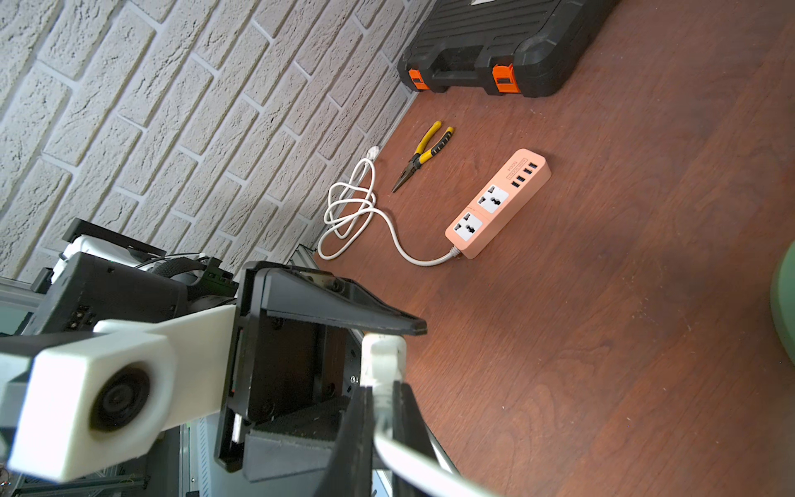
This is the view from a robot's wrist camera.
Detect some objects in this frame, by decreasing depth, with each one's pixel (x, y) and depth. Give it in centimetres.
1. yellow black pliers: [421, 156]; 56.0 cm
2. black plastic tool case: [529, 48]; 39.6 cm
3. orange power strip: [524, 174]; 38.2 cm

